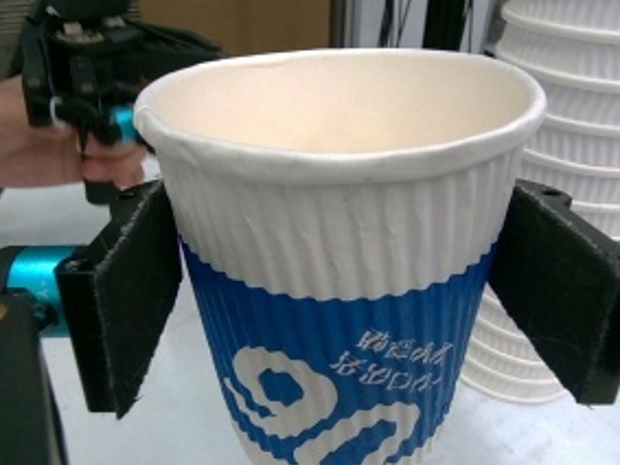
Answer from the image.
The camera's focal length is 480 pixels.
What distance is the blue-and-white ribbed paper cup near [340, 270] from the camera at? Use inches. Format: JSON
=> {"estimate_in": 2.7}
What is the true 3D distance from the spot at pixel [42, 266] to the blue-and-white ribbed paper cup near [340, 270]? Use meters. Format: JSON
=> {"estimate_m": 0.050}
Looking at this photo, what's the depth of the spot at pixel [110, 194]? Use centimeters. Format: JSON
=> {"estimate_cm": 30.3}
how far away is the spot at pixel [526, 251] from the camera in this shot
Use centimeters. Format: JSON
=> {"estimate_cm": 9.2}
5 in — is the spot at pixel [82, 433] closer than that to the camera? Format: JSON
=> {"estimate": false}
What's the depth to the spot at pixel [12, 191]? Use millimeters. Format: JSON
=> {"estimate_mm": 425}
